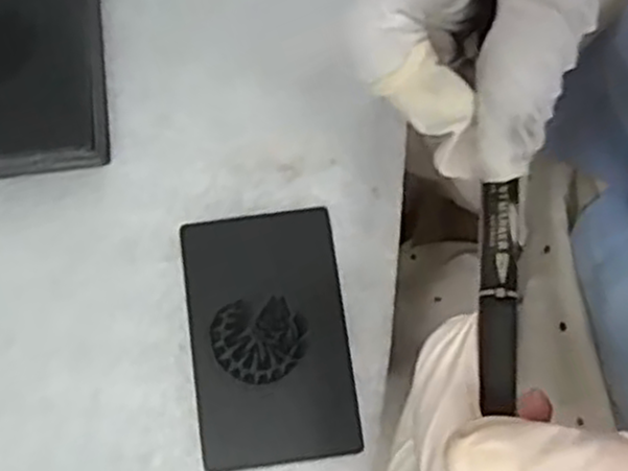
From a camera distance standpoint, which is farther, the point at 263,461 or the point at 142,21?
the point at 142,21

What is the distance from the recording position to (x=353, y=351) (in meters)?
0.285

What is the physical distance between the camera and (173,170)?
29.5cm

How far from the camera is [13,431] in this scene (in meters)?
0.274

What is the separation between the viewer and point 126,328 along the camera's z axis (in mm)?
283

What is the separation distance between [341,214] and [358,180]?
0.014 metres

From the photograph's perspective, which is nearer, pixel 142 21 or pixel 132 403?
pixel 132 403

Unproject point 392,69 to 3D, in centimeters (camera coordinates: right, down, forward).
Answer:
(2.1, -4.4, 21.7)

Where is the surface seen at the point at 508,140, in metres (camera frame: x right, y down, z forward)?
(0.051, -0.025, 0.216)

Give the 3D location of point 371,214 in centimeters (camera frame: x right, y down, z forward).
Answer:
(2.1, -0.8, 29.5)

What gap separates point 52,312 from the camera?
284mm

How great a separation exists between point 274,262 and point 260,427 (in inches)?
2.21

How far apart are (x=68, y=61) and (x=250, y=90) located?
0.217 ft

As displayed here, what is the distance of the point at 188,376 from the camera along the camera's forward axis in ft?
0.920

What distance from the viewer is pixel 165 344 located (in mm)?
282

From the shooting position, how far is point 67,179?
0.293 metres

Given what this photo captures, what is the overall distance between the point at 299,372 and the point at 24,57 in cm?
14.6

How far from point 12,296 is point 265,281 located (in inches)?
3.49

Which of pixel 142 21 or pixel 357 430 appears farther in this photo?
pixel 142 21

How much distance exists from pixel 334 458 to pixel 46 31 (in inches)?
7.06

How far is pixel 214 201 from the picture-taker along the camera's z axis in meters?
0.293
